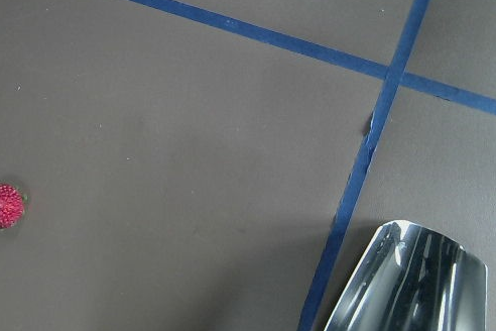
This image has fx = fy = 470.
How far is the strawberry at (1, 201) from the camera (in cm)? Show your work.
True size: about 3.1 cm
Opposite edges: (1, 184), (1, 228)
Size in pixels = 228 - 184 = 44 px
Distance from the camera = focal length * true size / size in pixels = 470 * 3.1 / 44 = 33.1 cm
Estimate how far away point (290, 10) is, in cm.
33.4
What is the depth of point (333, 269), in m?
0.32
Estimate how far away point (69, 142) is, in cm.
34.7
